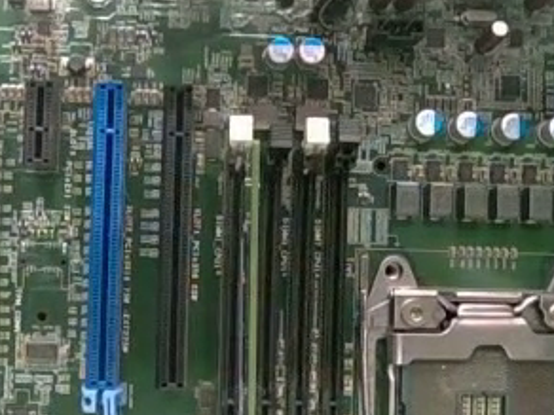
Operator: the depth at the surface at (126, 304)?
(A) 71.4 centimetres (B) 22.5 centimetres (C) 40.1 centimetres
Robot: B
Operator: Distance, the surface at (332, 345) to the surface at (456, 277)?
(A) 3.0 centimetres (B) 4.5 centimetres
Robot: B
Operator: i need the depth for the surface at (456, 277)
(A) 23.8 centimetres (B) 11.4 centimetres (C) 7.9 centimetres (D) 16.5 centimetres
Robot: A
Operator: How far off is the surface at (2, 302) from the surface at (505, 84)?
(A) 17.1 centimetres (B) 8.0 centimetres
Robot: A
Operator: Checking: how far is the surface at (505, 84) from my camera right now?
(A) 94.2 centimetres (B) 24.5 centimetres (C) 48.1 centimetres
Robot: B
